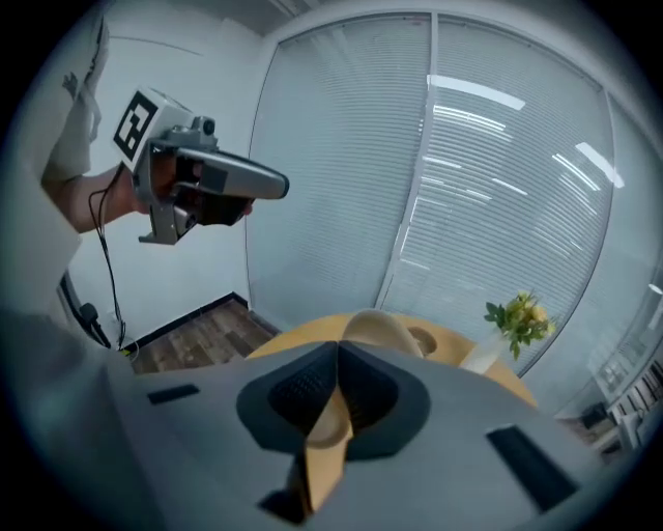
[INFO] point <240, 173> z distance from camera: 107 mm
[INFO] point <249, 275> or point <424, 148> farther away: Point <249, 275>
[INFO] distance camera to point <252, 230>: 1070 mm
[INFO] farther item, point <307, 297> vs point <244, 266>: Point <244, 266>
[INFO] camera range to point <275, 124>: 737 mm
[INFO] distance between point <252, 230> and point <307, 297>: 642 mm
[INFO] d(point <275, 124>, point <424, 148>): 868 mm
